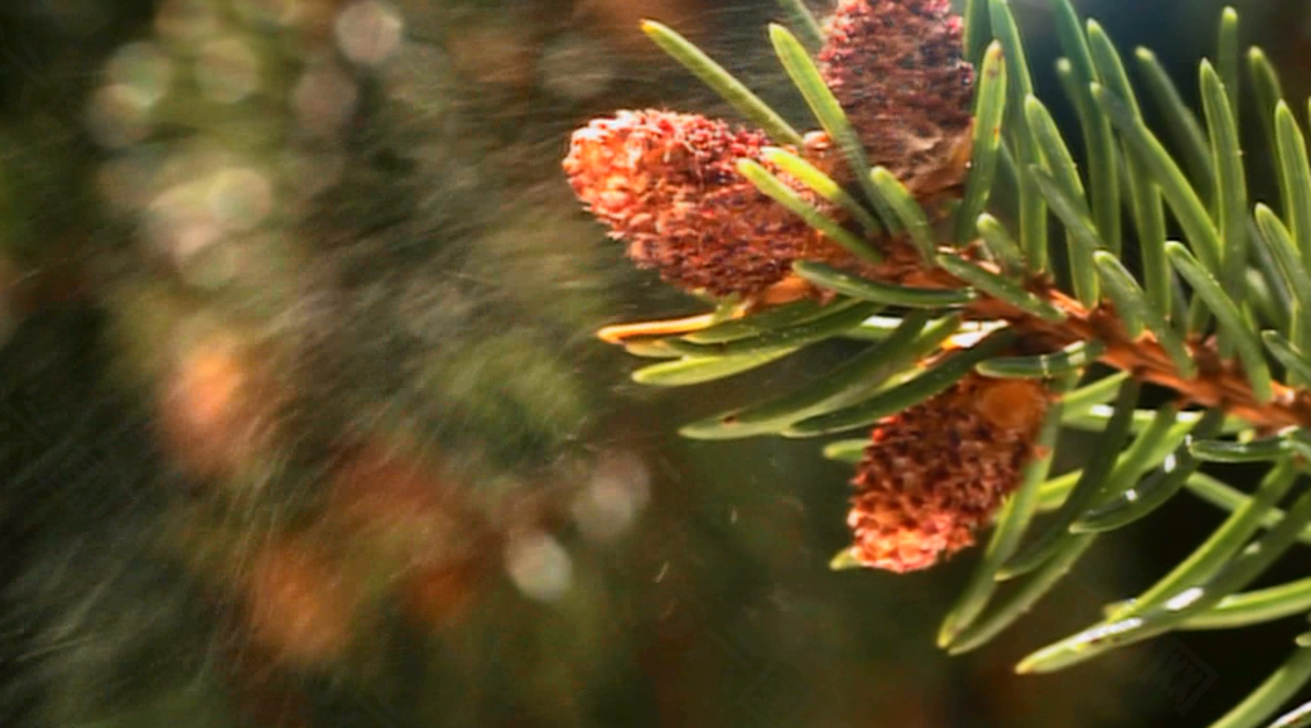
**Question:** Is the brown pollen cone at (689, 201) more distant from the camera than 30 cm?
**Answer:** no

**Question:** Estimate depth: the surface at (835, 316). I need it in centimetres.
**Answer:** Depth: 12.5 cm.

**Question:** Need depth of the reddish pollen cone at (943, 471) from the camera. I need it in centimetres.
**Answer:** It's about 12.8 cm away.

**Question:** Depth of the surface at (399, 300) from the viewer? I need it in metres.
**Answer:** Approximately 0.129 m.

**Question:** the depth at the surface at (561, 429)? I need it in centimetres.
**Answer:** The depth is 13.4 cm.

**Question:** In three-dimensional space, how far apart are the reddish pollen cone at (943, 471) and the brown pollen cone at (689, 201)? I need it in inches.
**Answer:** Around 1.1 in, point to point.

